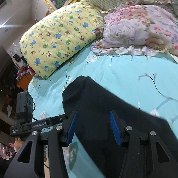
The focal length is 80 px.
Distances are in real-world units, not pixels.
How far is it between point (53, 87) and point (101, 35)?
37.3 cm

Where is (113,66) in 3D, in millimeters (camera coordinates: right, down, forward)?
(87, -79, 279)

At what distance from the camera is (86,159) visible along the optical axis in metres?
0.145

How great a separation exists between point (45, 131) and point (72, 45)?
40.8 centimetres

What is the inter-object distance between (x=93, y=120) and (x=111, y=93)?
0.257 ft

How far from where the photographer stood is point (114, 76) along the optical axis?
0.836ft

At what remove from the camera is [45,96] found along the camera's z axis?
377 mm

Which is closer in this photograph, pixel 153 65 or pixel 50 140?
pixel 50 140

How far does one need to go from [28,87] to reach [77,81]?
15.11 inches

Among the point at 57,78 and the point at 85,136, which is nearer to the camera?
the point at 85,136

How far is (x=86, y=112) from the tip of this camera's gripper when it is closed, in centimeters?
8.8

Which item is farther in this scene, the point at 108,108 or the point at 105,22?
the point at 105,22

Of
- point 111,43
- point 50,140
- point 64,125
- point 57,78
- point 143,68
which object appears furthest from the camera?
point 57,78

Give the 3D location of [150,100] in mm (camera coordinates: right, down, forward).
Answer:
(143, 27, 158)

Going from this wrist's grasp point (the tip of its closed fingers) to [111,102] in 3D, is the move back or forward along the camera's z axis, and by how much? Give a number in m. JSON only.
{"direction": "forward", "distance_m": 0.064}

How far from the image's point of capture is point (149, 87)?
175 millimetres

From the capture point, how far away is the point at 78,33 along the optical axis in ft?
1.187

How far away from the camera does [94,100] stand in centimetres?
21.4

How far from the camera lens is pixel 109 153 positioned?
132 mm

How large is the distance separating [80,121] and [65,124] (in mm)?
130

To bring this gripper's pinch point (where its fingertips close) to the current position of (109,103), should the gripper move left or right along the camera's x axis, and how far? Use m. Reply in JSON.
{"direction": "right", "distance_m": 0.041}

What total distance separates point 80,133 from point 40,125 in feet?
0.335

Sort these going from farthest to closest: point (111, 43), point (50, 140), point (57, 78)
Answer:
point (57, 78)
point (111, 43)
point (50, 140)

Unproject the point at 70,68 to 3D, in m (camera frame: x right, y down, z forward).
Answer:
(-0.093, -0.105, 0.407)

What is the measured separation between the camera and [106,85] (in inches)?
9.90

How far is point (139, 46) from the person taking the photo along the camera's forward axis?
0.248 meters

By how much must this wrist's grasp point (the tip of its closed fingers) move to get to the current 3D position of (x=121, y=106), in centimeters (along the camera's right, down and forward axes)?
(6.6, 0.2, 5.0)
